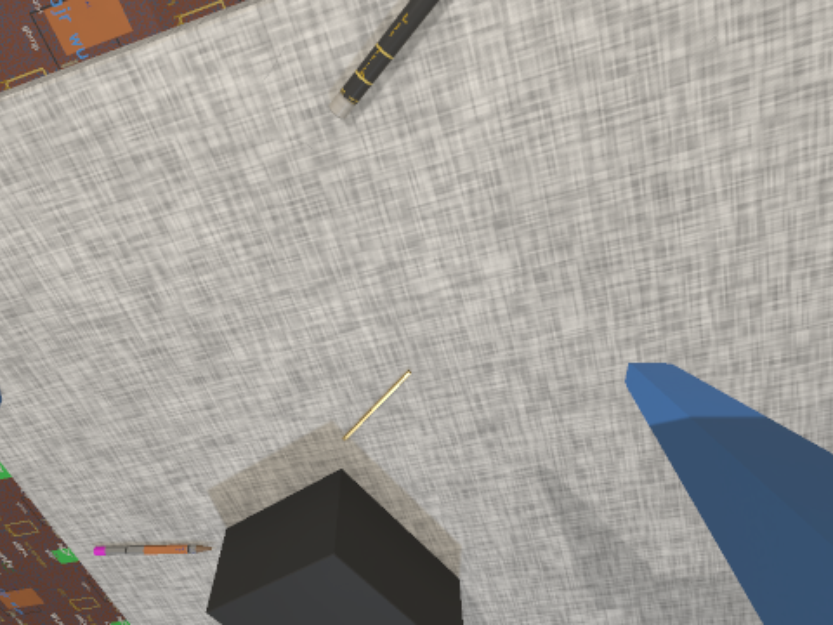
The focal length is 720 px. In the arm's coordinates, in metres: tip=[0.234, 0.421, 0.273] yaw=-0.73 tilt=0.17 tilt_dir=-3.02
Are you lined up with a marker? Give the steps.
Marker: pixel (380, 56)
Spot straight below the gripper: (371, 3)
Offset right in the picture ≈ 0.006 m
Offset up in the picture ≈ -0.024 m
Picture right, in the arm's axes = (cos(yaw), sin(yaw)) = (cos(-0.73), sin(-0.73)) = (0.745, -0.667)
Picture up, in the arm's axes = (-sin(yaw), cos(yaw)) = (0.667, 0.745)
Move = offset right × picture right + offset up × picture up = 0.006 × (0.745, -0.667) + (-0.024) × (0.667, 0.745) = (-0.012, -0.022) m
Target = tip + move = (0.234, 0.421) + (-0.012, -0.022) = (0.222, 0.399) m
Length of the move = √((-0.012)² + (-0.022)²) = 0.025 m
Lined up (within 0.02 m)? 0.025 ≥ 0.02, so no
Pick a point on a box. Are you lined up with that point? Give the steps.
Box: pixel (330, 565)
Spot straight below the gripper: (371, 3)
Offset right in the picture ≈ -0.018 m
Offset up in the picture ≈ -0.349 m
Picture right, in the arm's axes = (cos(yaw), sin(yaw)) = (cos(-0.73), sin(-0.73)) = (0.745, -0.667)
Picture up, in the arm's axes = (-sin(yaw), cos(yaw)) = (0.667, 0.745)
Move = offset right × picture right + offset up × picture up = -0.018 × (0.745, -0.667) + (-0.349) × (0.667, 0.745) = (-0.246, -0.248) m
Target = tip + move = (0.234, 0.421) + (-0.246, -0.248) = (-0.012, 0.173) m
Length of the move = √((-0.246)² + (-0.248)²) = 0.349 m
Lined up (within 0.02 m)? 0.349 ≥ 0.02, so no
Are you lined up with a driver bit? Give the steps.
Driver bit: pixel (377, 403)
Spot straight below the gripper: (371, 3)
Offset right in the picture ≈ 0.011 m
Offset up in the picture ≈ -0.268 m
Picture right, in the arm's axes = (cos(yaw), sin(yaw)) = (cos(-0.73), sin(-0.73)) = (0.745, -0.667)
Picture up, in the arm's axes = (-sin(yaw), cos(yaw)) = (0.667, 0.745)
Move = offset right × picture right + offset up × picture up = 0.011 × (0.745, -0.667) + (-0.268) × (0.667, 0.745) = (-0.171, -0.207) m
Target = tip + move = (0.234, 0.421) + (-0.171, -0.207) = (0.063, 0.214) m
Length of the move = √((-0.171)² + (-0.207)²) = 0.268 m
Lined up (within 0.02 m)? 0.268 ≥ 0.02, so no
